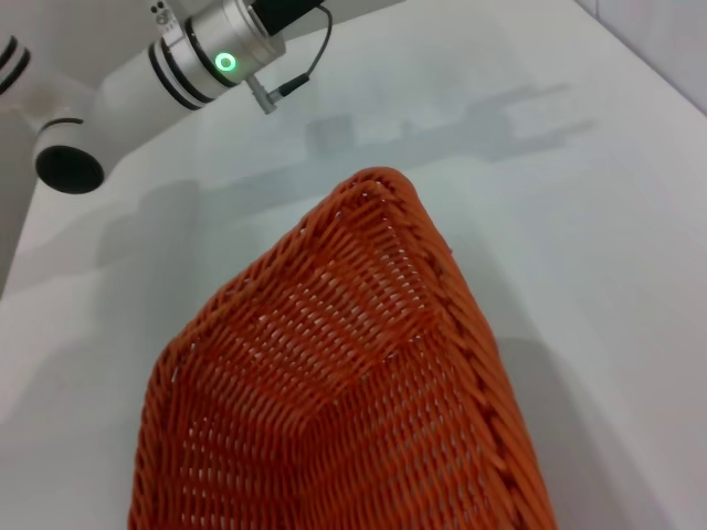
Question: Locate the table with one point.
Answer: x=597, y=221

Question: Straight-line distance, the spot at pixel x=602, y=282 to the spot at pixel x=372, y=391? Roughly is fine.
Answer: 184 millimeters.

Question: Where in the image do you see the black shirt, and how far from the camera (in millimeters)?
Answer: No black shirt in view, so I can't say.

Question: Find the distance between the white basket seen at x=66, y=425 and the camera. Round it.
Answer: I can't see the white basket here.

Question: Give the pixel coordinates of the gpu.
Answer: The camera can't see the gpu from here.

